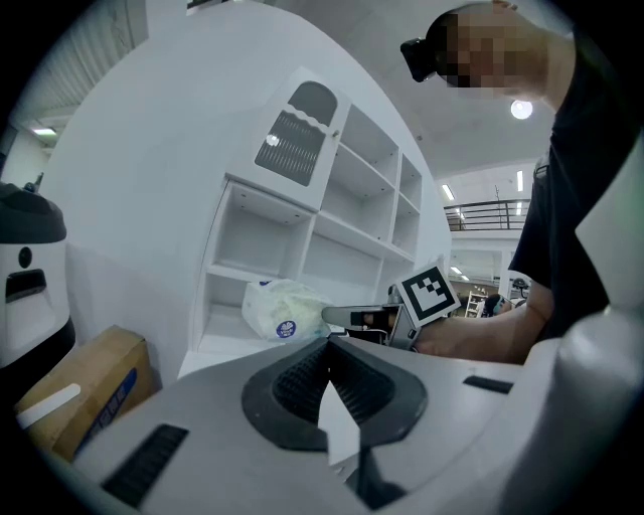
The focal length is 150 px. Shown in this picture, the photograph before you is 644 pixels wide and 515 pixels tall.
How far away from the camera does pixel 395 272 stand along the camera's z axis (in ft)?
3.121

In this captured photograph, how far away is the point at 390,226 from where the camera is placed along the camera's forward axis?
70.7 centimetres

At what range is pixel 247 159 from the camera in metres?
0.357

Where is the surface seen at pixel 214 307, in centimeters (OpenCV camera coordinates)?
(-45.2, 20.1, 53.4)

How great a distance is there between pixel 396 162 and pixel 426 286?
877mm

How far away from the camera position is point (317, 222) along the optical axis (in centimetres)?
59.5

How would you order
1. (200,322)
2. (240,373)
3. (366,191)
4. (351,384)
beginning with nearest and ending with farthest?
1. (240,373)
2. (351,384)
3. (200,322)
4. (366,191)

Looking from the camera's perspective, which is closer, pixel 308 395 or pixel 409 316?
pixel 308 395

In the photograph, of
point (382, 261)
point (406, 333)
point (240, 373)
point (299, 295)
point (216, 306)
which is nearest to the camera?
point (240, 373)

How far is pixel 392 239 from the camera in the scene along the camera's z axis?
976 mm

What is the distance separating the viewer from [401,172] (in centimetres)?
90.6

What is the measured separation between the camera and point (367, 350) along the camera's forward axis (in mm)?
84

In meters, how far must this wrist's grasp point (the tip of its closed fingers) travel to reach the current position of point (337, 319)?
0.115

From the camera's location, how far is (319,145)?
0.469 metres

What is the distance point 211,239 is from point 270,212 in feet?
0.838

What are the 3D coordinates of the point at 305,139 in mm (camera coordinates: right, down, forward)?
(-64, -412, 442)

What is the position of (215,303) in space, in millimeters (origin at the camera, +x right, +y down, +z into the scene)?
(-452, 186, 544)

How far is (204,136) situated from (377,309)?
2.374ft

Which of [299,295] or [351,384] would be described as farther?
[299,295]

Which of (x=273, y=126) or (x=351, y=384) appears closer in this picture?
(x=351, y=384)

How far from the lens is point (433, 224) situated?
4.814ft

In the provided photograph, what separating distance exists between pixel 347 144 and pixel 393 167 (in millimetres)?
328

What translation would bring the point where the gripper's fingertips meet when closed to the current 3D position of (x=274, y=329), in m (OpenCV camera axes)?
(-0.069, 0.033, 0.061)

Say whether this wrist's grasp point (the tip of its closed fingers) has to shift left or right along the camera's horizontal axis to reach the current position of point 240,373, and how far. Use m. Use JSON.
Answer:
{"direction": "left", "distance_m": 0.047}

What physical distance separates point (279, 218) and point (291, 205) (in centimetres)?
17.5

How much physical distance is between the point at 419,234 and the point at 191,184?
44.45 inches

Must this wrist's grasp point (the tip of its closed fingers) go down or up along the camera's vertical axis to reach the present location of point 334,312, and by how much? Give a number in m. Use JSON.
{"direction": "down", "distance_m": 0.028}
